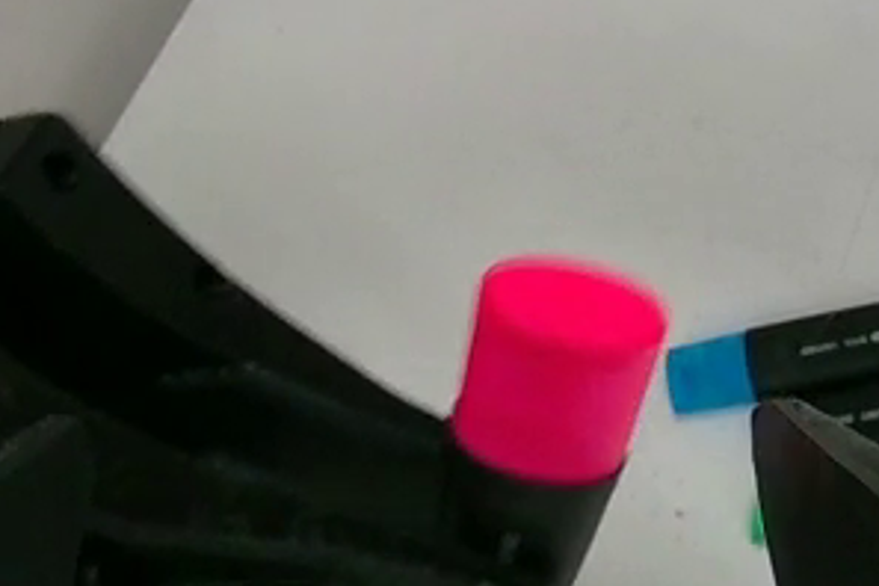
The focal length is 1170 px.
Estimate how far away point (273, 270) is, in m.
0.60
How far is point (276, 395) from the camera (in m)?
0.20
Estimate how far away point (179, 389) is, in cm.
20.7
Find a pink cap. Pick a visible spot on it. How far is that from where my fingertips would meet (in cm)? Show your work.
Where the fingertips would meet: at (420, 432), depth ≈ 14.9 cm
Pink cap: at (563, 347), depth ≈ 15.2 cm
Ahead = object depth - fingertip depth = 15.2 - 14.9 = 0.3 cm
Right of the fingertips ≈ 1.9 cm
Down from the fingertips ≈ -1.0 cm
Distance = √(ahead² + right² + down²) = √(0.3² + 1.9² + (-1.0)²) = 2.2 cm
